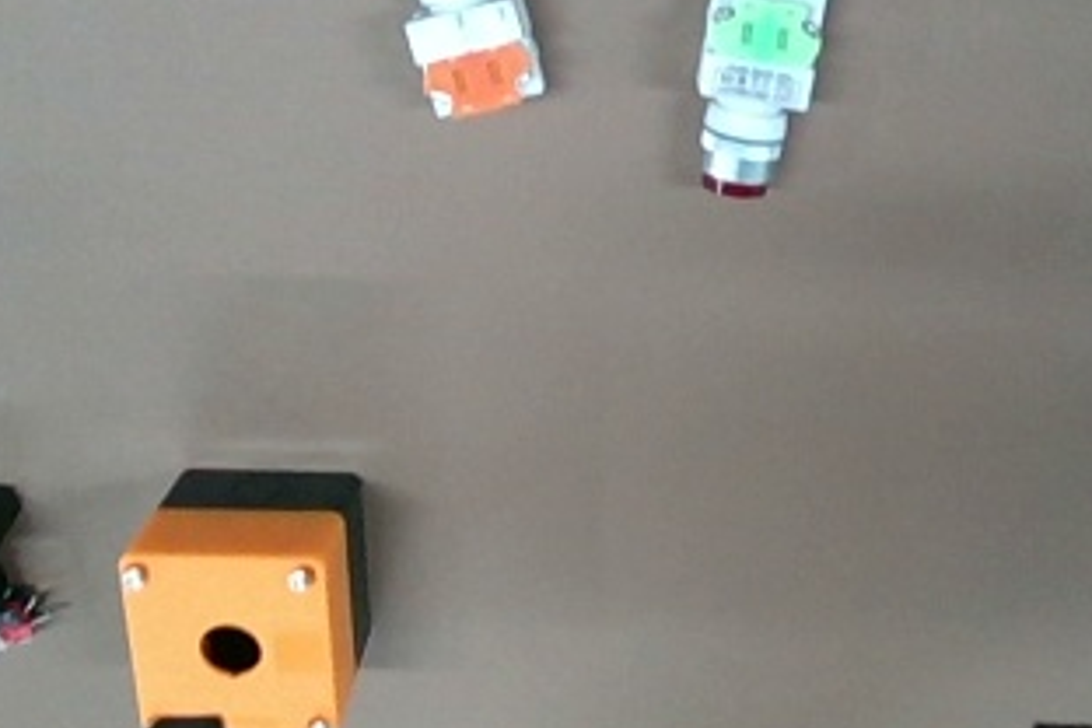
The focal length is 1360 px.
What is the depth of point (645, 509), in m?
0.533
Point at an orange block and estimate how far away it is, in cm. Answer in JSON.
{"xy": [250, 568], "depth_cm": 46.7}
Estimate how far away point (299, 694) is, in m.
0.486
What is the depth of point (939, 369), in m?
0.516
